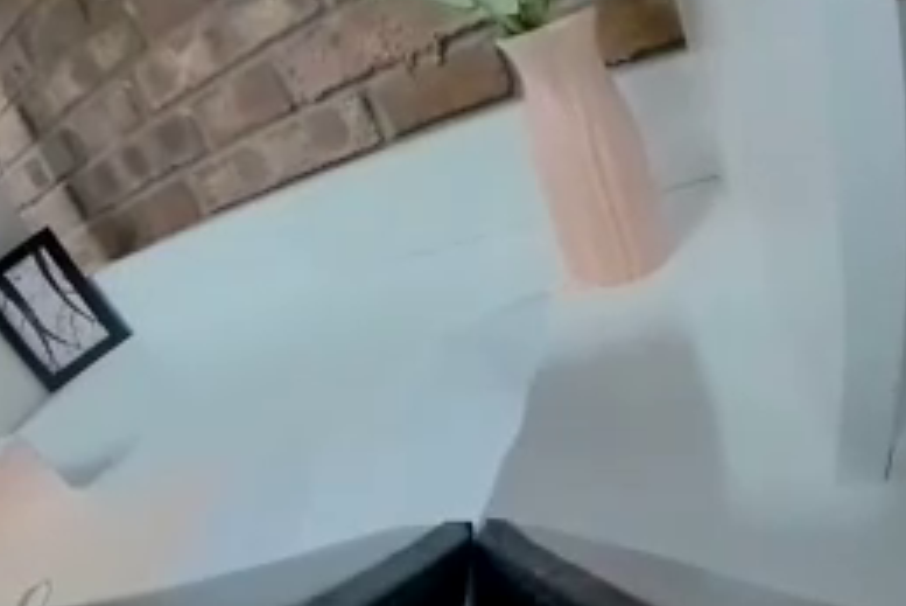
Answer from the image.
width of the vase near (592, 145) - 5 cm
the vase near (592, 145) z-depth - 23 cm
